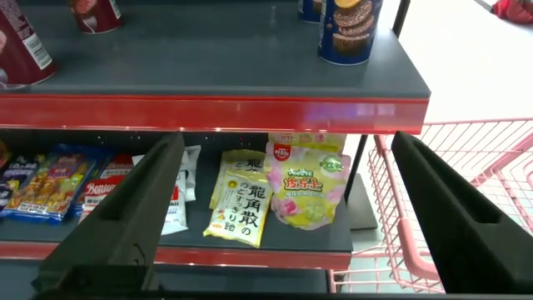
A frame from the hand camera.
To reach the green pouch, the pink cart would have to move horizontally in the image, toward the left.
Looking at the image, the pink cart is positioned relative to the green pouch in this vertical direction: down.
